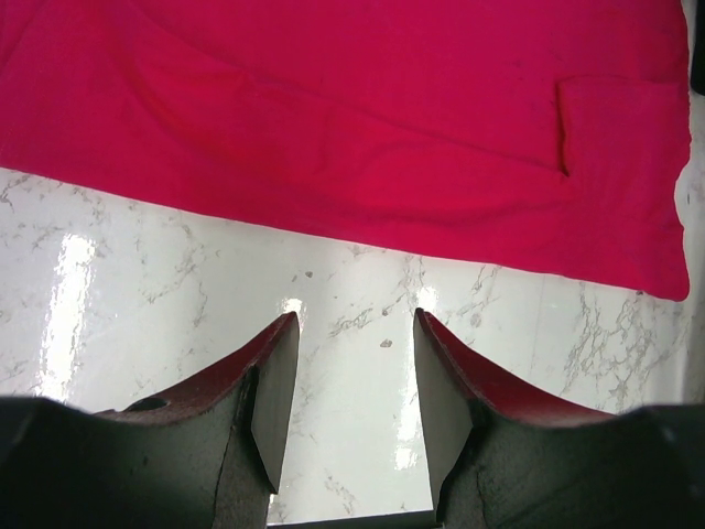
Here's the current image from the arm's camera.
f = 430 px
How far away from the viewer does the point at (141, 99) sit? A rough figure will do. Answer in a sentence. The point at (141, 99) is at a depth of 26 cm.
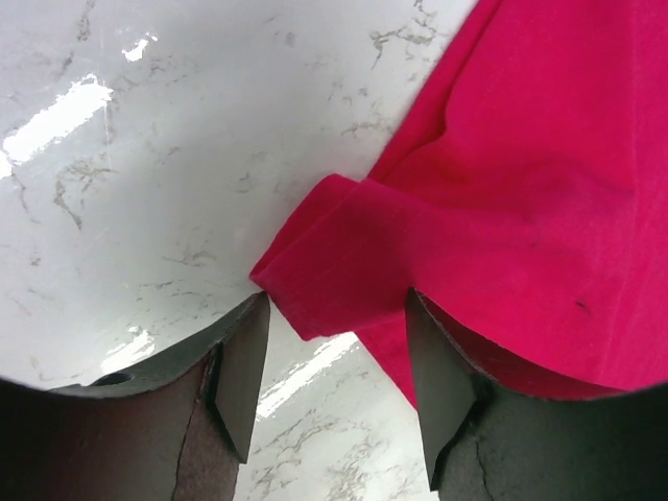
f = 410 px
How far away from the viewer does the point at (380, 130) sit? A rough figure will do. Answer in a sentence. The point at (380, 130) is at a depth of 15 cm.
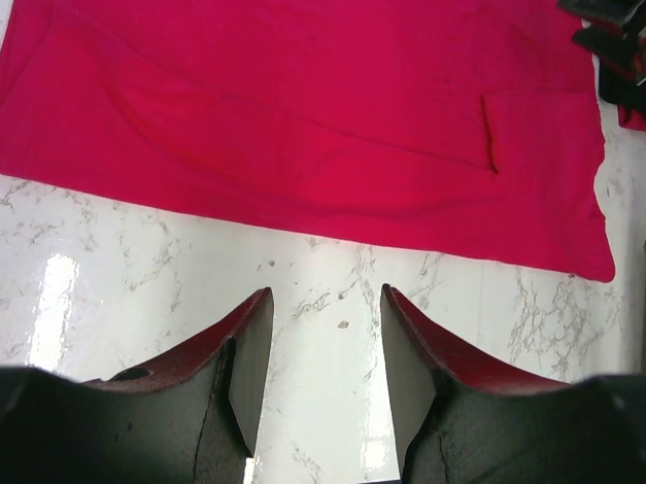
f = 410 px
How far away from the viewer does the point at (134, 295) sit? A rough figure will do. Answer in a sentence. The point at (134, 295) is at a depth of 29 cm.
